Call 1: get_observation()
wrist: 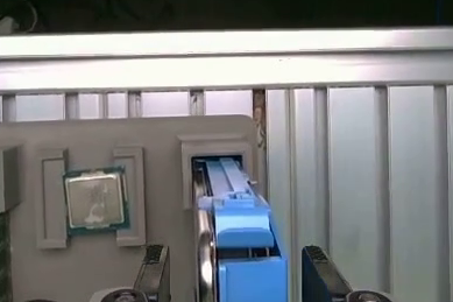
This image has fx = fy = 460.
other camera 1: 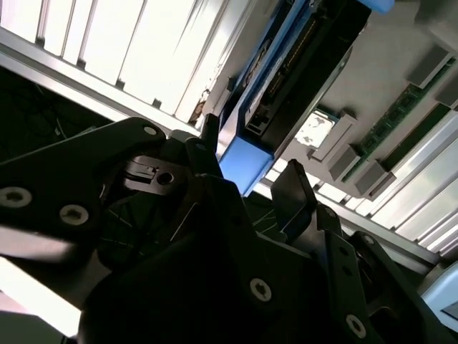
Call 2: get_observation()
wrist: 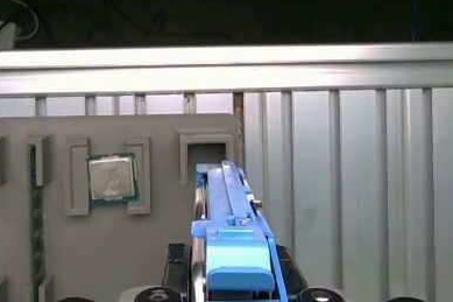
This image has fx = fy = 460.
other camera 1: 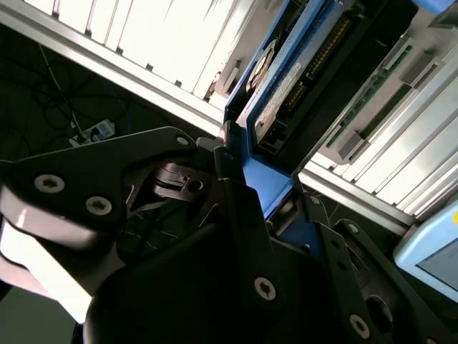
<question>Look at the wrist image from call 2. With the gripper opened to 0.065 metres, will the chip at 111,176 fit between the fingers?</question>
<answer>yes</answer>
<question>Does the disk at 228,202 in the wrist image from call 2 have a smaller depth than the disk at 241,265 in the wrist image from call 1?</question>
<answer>no</answer>
